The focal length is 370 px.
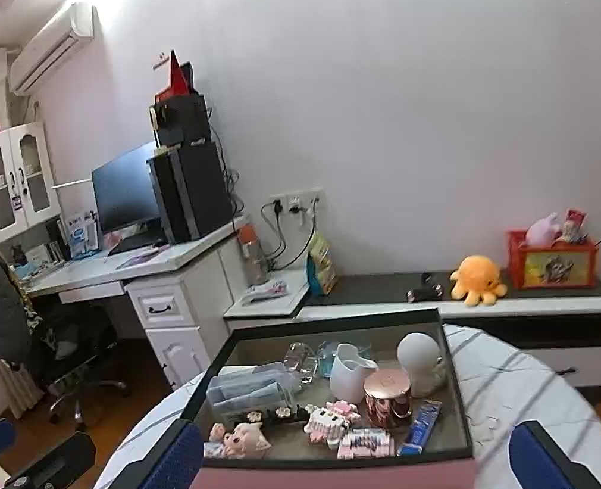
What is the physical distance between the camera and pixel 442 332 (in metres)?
0.390

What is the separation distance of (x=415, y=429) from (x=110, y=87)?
84.96 inches

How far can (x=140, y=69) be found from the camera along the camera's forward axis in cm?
164.5

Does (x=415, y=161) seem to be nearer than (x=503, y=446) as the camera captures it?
No

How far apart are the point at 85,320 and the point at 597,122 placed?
8.331 ft

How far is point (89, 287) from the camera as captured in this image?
141.2 centimetres

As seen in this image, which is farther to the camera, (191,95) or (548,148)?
(191,95)

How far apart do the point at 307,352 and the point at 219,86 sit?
4.698 feet

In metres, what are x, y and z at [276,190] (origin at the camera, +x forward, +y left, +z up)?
(1.589, 0.104, 0.234)

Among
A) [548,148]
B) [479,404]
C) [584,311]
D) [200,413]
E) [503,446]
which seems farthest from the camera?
[548,148]

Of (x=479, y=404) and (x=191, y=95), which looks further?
(x=191, y=95)

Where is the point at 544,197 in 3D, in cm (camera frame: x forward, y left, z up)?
(120.7, -93.1, 23.0)

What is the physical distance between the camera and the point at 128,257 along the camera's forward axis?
1.520 meters

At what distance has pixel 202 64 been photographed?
1.526 meters

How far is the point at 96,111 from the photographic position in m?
1.817

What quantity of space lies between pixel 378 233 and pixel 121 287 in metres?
1.061

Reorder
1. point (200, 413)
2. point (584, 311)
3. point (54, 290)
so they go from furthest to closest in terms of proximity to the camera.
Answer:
point (54, 290) > point (584, 311) > point (200, 413)

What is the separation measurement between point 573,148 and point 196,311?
1553 mm

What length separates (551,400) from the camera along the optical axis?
0.290 meters

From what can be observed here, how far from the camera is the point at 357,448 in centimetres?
28.1

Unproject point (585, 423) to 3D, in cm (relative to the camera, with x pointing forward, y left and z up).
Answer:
(24.4, -27.5, -16.2)

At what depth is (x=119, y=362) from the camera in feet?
6.978

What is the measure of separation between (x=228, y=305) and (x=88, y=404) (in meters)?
1.183
